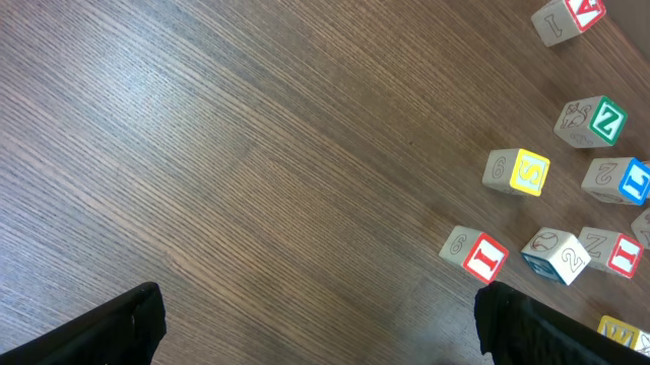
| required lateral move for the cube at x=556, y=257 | right |
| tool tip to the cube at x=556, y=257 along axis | 0.13 meters |
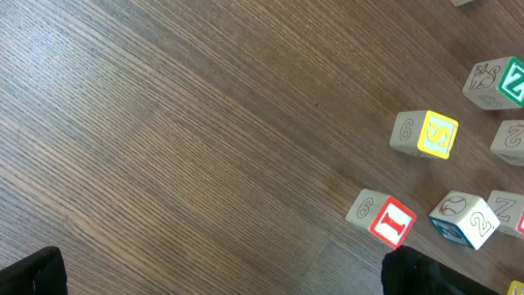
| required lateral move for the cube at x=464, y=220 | right |
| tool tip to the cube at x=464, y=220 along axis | 0.13 meters |
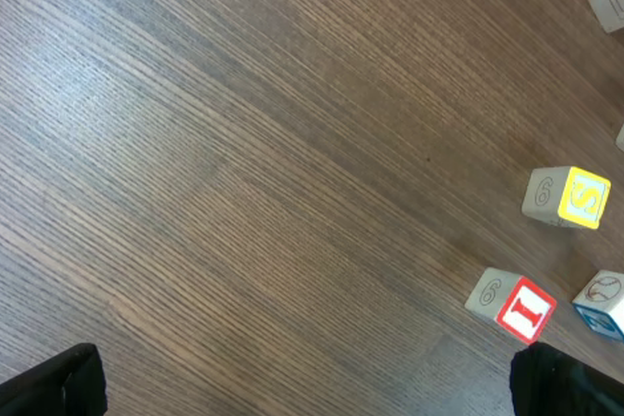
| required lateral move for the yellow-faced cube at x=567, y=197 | right |
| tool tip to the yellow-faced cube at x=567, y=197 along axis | 0.15 meters |
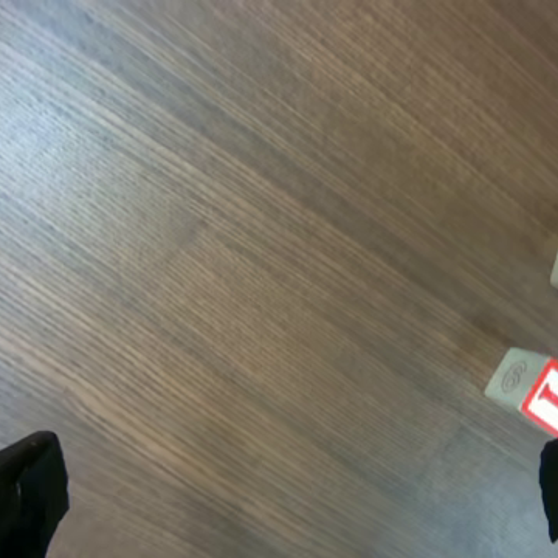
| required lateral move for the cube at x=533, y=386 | right |
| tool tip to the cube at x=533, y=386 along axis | 0.12 meters |
